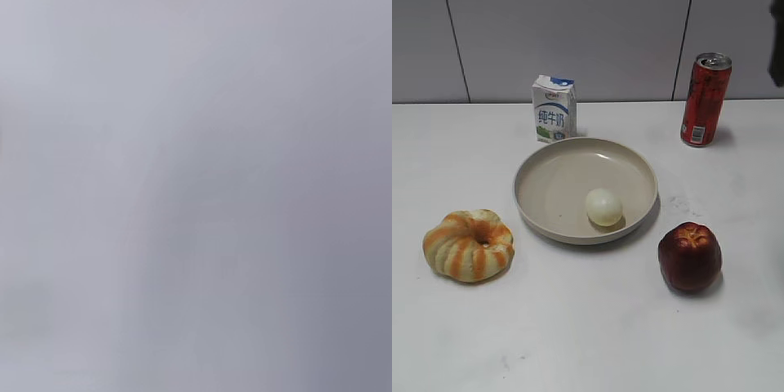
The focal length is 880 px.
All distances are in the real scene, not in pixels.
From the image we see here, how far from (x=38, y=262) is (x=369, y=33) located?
0.564 feet

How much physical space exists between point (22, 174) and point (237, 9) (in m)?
0.115

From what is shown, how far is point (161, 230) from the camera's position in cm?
38.0

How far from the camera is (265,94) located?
1.229ft

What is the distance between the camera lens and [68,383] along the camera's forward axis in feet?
1.265

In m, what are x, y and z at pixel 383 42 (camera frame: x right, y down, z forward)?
(0.081, -0.066, 0.376)

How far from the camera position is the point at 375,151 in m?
0.383

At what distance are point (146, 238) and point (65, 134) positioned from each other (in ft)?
0.184

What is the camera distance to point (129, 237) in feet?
1.243

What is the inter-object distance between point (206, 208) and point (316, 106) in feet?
0.211

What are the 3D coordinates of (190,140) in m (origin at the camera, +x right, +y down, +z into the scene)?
(-0.002, -0.024, 0.375)

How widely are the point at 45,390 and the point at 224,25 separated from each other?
6.78 inches

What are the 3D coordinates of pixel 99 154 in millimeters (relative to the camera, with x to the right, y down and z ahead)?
(-41, -17, 372)

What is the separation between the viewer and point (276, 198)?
38.2cm

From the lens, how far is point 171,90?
37.0 cm

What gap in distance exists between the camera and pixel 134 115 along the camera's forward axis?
1.215 ft

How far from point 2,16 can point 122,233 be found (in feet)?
0.343

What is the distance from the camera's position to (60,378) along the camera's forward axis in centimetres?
38.5
